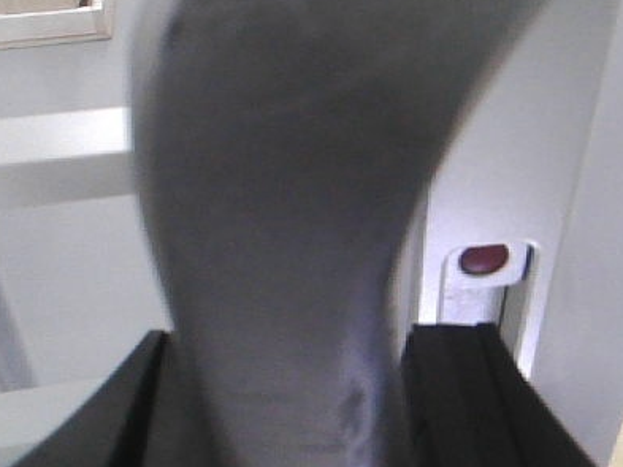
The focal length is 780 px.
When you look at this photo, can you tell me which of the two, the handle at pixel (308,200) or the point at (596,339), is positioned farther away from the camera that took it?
The point at (596,339).
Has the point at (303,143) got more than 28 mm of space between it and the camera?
Yep.
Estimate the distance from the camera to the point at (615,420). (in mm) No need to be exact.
269 mm.
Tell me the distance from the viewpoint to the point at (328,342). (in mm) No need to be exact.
76 mm.
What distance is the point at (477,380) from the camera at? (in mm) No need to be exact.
96 mm.
